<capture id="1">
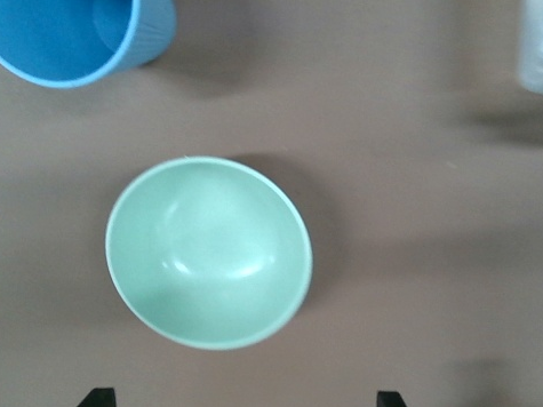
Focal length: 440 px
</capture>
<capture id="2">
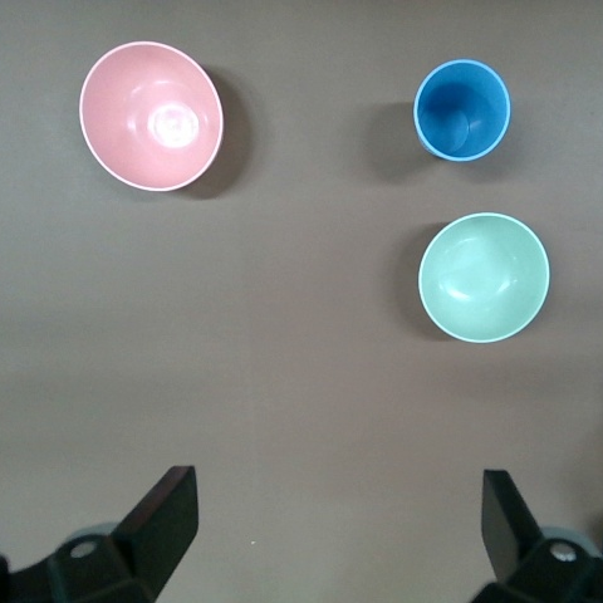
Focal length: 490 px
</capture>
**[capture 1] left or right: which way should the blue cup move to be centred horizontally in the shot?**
Right.

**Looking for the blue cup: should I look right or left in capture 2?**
Right.

